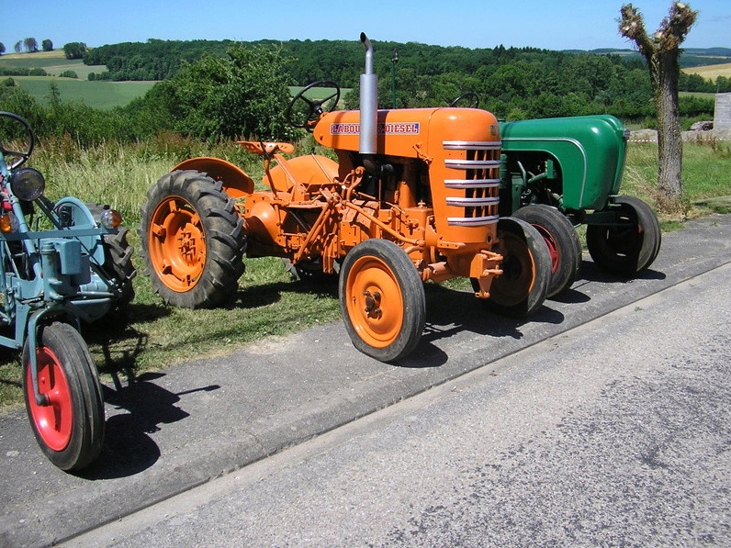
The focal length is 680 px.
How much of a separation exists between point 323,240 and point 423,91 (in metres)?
6.22

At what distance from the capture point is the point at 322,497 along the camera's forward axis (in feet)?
10.8

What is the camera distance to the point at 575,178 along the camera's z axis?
7.02m

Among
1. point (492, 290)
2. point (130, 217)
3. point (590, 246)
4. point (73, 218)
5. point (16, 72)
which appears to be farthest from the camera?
point (16, 72)

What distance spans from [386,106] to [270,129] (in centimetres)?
1216

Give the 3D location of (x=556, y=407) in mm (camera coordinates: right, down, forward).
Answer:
(1210, 841, 4325)

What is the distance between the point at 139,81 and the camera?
137 feet

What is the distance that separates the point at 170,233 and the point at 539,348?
11.6 ft

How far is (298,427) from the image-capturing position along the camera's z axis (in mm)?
3895

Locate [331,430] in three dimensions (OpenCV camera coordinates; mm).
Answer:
(-196, 912, 3997)

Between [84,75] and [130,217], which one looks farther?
[84,75]

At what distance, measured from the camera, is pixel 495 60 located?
1811cm

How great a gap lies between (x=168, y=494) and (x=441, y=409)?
1.75 meters

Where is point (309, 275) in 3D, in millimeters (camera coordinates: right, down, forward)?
(-589, 19, 7137)

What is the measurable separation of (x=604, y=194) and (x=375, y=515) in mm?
5026

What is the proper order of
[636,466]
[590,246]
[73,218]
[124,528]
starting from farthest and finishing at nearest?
[590,246], [73,218], [636,466], [124,528]

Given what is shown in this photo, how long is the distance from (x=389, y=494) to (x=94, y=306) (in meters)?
2.56

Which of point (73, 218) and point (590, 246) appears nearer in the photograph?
point (73, 218)

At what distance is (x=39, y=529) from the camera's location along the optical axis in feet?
9.63

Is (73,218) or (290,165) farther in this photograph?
(290,165)

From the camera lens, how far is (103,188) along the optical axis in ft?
34.0

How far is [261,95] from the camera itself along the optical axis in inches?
762

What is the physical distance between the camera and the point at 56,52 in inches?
1985
